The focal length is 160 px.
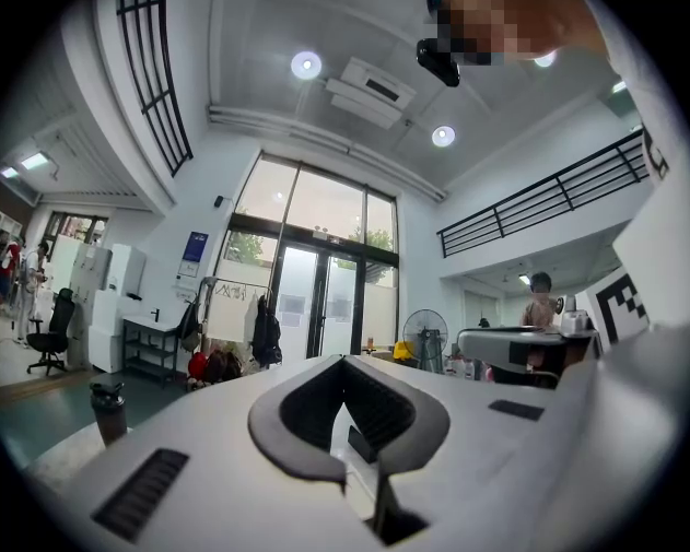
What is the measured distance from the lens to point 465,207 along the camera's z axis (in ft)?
11.278

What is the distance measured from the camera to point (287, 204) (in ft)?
9.211

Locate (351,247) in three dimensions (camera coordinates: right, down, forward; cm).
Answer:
(12.7, -55.0, 313.8)

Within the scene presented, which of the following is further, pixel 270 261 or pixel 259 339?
pixel 270 261

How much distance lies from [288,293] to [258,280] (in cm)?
51.2

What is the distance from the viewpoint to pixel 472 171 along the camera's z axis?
3300 mm

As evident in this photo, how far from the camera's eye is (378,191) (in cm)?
388.6

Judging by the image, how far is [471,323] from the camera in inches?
155.07

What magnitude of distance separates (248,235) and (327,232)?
140.3 centimetres

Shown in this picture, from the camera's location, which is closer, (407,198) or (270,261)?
(270,261)

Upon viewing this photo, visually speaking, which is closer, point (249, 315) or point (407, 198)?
point (249, 315)

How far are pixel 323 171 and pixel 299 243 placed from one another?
1.911 meters

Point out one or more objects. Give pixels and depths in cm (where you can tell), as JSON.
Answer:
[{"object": "white sheets", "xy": [291, 304], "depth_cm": 254.8}, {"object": "glass doors", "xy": [320, 290]}, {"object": "blue poster", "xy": [195, 248], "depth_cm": 180.0}]

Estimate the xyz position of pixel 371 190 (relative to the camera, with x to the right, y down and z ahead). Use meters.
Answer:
(0.659, -2.129, 3.811)

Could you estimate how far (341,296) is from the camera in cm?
291.9

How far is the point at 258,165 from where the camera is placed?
107.72 inches

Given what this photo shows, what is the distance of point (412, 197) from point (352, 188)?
1.670m

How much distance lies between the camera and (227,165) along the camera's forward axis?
2173mm
